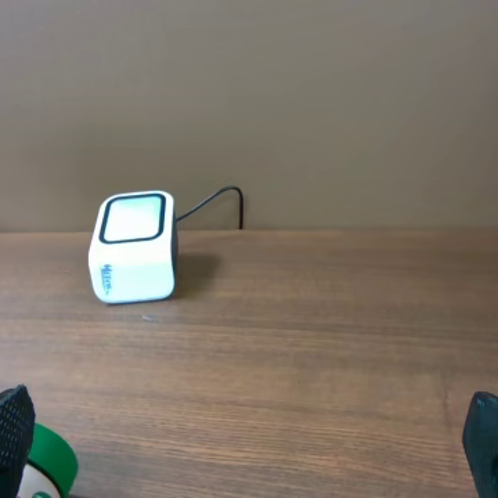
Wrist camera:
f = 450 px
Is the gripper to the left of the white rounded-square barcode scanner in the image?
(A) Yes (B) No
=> B
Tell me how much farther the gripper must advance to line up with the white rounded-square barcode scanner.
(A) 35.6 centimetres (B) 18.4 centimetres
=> A
